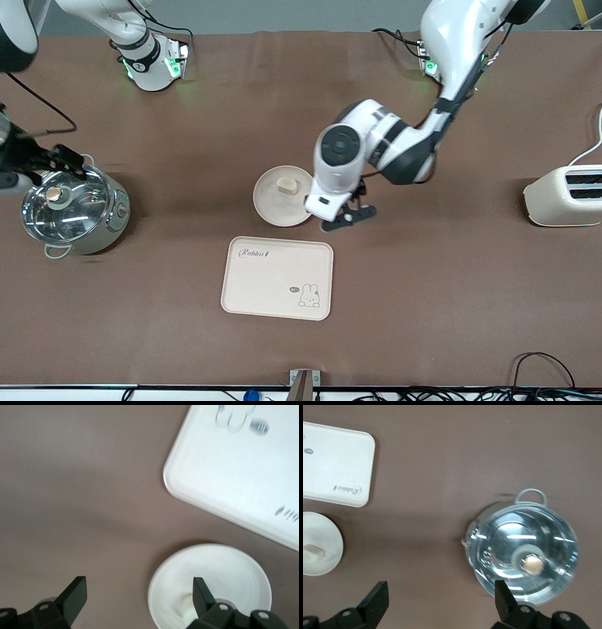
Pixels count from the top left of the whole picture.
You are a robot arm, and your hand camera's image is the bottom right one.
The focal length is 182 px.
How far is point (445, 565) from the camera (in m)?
0.561
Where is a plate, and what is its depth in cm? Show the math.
Pixel: (319, 535)
Opposite edges: (323, 515), (323, 574)
Apparent size = 574 - 515 = 59 px
Real size ≈ 18.8 cm
Distance from the camera = focal length * real size / apparent size = 182 * 18.8 / 59 = 58.0 cm
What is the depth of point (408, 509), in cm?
54.8
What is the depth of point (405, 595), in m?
0.577
